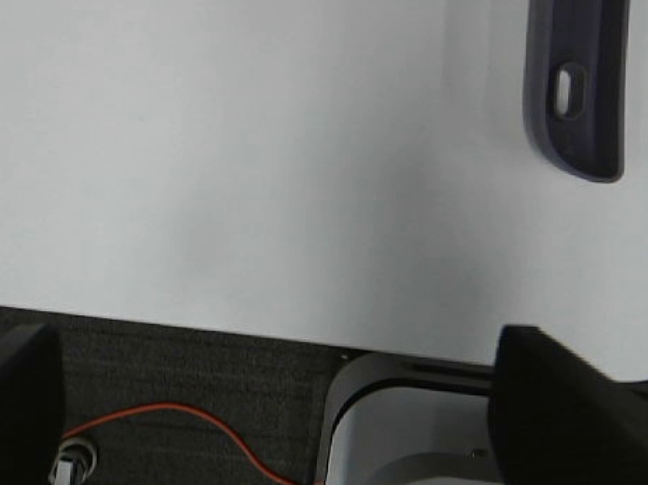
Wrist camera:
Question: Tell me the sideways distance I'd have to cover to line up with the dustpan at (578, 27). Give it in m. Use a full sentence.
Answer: To line the gripper up with the dustpan at (578, 27), it needs to move 0.115 metres to the right.

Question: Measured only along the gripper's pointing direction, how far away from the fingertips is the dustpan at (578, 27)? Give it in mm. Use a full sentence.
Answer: The along-axis distance from the fingertips to the dustpan at (578, 27) works out to 167 millimetres.

